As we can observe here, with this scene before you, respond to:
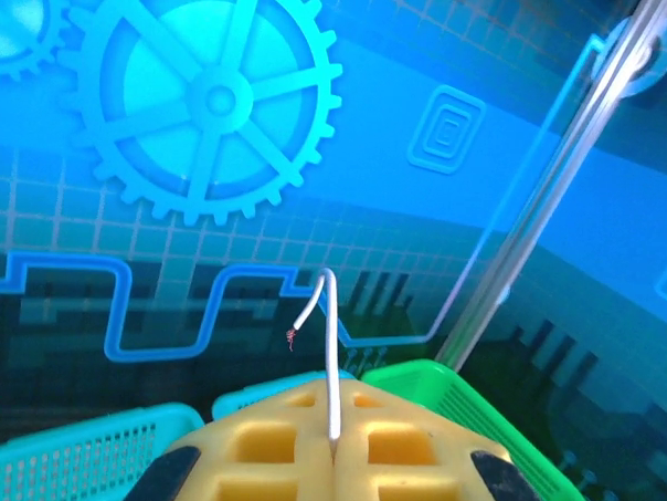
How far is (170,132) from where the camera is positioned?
438mm

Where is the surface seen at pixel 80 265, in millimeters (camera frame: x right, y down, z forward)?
(-275, 17, 460)

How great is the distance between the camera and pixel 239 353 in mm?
641

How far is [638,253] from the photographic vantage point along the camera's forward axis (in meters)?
0.667

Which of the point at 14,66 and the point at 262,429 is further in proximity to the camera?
the point at 14,66

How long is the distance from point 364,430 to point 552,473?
32.65 inches

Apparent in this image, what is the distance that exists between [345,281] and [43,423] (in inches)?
17.43

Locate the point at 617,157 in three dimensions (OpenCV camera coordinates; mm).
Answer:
(463, -151, 696)

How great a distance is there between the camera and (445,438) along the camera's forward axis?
67 millimetres

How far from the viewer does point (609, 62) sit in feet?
2.248

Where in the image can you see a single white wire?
(331,357)

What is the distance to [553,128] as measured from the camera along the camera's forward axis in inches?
28.42

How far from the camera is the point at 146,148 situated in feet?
1.423

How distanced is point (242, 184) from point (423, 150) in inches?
10.52

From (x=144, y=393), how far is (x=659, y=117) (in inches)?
33.93

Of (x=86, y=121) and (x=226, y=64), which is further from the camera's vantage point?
(x=226, y=64)

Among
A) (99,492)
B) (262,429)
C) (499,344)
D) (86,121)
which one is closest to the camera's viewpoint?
(262,429)

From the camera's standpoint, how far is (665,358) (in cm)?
63.3
